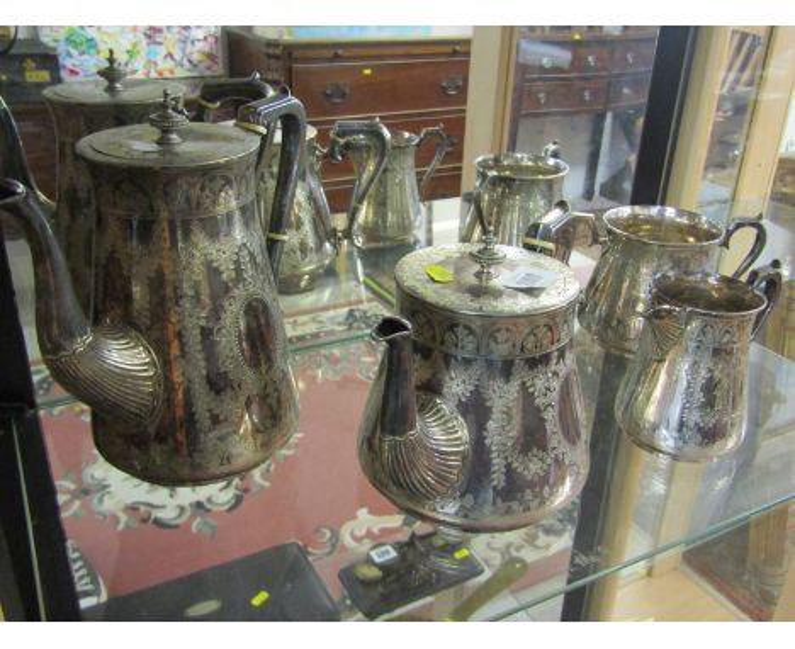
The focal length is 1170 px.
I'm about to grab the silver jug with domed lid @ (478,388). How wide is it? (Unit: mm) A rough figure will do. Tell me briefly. Around 119 millimetres across.
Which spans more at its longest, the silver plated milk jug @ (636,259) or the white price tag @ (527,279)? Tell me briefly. Larger one: the silver plated milk jug.
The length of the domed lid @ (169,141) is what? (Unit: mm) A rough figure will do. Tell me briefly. 103 millimetres end to end.
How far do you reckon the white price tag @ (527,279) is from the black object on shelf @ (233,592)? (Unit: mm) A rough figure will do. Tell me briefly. Around 285 millimetres, point to point.
